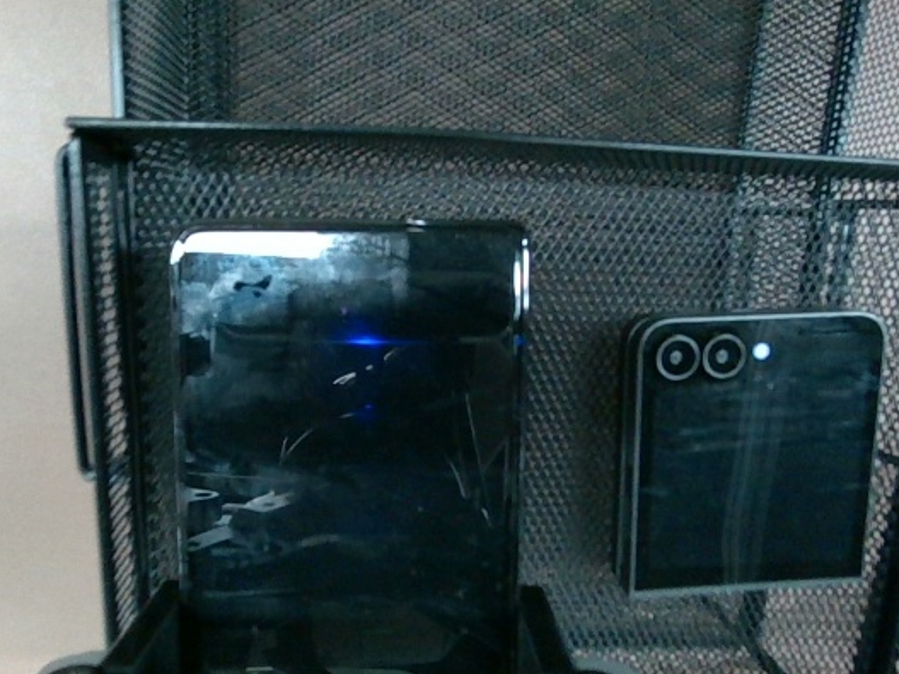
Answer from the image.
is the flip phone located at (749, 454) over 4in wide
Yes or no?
no
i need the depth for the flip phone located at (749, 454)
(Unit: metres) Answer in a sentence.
In camera coordinates, the flip phone located at (749, 454) has a depth of 0.186m.
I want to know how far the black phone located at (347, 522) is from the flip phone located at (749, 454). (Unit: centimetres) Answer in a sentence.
The straight-line distance between the black phone located at (347, 522) and the flip phone located at (749, 454) is 12.1cm.
